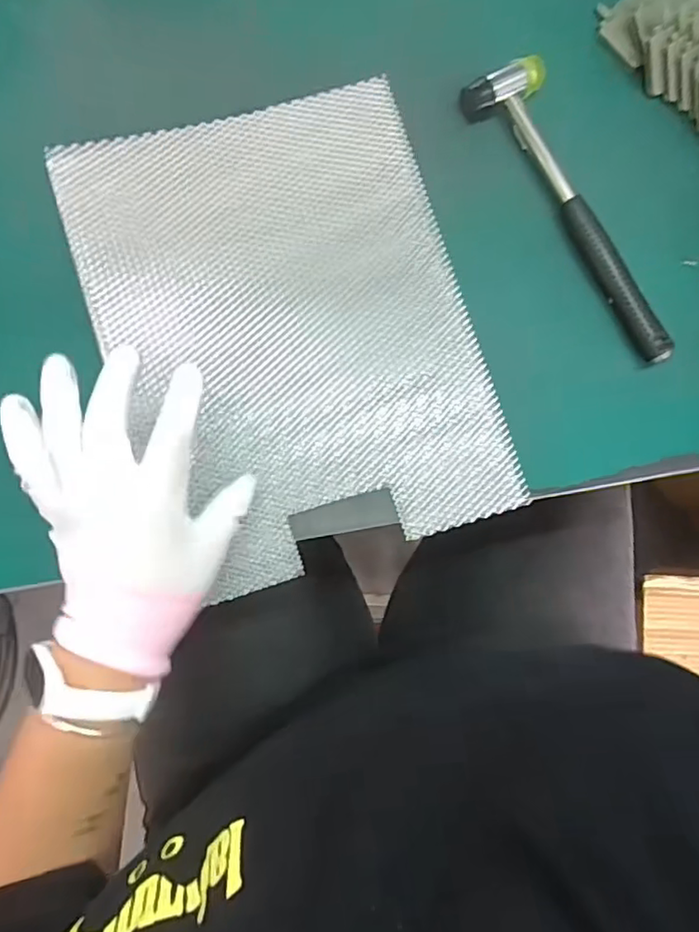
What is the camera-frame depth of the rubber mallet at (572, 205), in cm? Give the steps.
Edge pixels: (510, 62), (650, 365)
Physical span across the view: about 24.8 cm
Span in pixels = sqrt((650 - 510)^2 + (365 - 62)^2) = 334 px
Focal length: about 600 px
Depth = focal length * physical span / span in pixels = 600 * 24.8 / 334 = 44.6 cm
